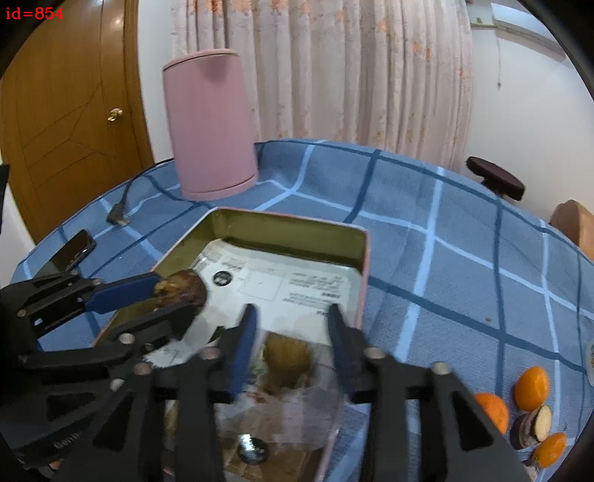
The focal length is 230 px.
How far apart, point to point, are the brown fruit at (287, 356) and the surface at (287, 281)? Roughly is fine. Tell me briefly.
approx 84 mm
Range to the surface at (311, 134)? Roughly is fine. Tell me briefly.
Depth: 1045 mm.
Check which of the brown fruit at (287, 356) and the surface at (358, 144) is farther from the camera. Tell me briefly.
The surface at (358, 144), I'd say.
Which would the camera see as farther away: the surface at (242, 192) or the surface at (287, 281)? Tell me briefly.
My answer is the surface at (242, 192).
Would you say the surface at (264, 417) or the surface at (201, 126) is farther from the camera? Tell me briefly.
Looks like the surface at (201, 126).
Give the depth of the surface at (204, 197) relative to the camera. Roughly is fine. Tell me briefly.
The surface at (204, 197) sits about 321 mm away.
